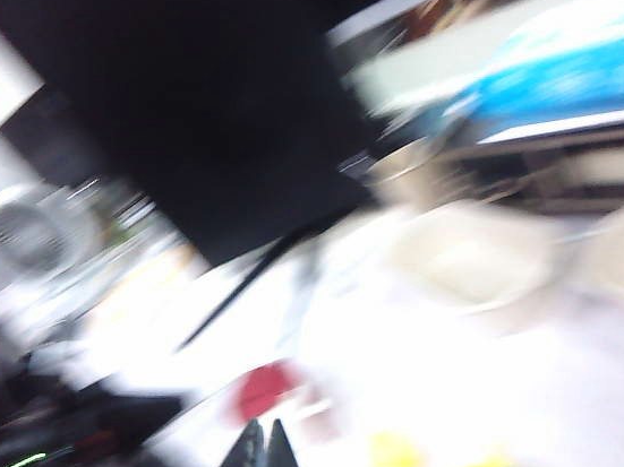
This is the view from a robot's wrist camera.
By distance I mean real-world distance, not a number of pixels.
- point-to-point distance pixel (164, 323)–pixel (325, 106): 45 centimetres
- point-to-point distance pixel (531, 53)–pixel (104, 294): 99 centimetres
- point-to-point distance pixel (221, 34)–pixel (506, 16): 33 centimetres
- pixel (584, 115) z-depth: 40 centimetres
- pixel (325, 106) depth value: 61 centimetres
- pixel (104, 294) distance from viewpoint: 114 centimetres
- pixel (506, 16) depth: 61 centimetres
